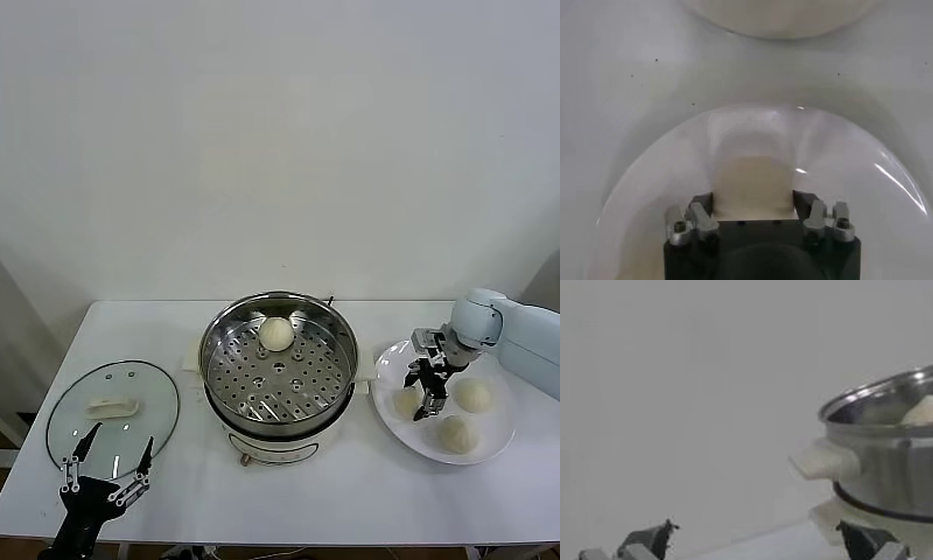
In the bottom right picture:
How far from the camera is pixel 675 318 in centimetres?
65.1

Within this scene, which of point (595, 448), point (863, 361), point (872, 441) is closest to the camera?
point (872, 441)

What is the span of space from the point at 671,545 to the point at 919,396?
420mm

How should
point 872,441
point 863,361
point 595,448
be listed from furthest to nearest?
1. point 863,361
2. point 595,448
3. point 872,441

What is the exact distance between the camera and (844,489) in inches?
14.80

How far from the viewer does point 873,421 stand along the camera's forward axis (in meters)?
0.48

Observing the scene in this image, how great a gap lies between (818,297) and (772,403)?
0.18m

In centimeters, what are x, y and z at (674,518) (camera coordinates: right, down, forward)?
(-11.1, 15.1, 68.4)

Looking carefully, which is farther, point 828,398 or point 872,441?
point 828,398

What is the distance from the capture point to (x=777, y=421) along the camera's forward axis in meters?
0.70

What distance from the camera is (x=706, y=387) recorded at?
671 mm

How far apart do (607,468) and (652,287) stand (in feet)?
0.88

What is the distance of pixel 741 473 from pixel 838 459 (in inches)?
13.91

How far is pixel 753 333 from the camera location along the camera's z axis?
0.68m

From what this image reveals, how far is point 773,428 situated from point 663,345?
0.680ft

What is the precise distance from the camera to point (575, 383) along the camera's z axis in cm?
63.1

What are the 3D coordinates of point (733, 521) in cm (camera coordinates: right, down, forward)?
(-2.0, 15.9, 70.4)

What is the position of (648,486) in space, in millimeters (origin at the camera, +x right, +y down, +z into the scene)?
(-148, 100, 670)

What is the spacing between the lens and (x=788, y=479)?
715 mm

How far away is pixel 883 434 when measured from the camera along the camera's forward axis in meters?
0.33

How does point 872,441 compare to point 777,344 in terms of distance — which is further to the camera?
point 777,344

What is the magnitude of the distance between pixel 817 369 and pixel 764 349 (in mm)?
91
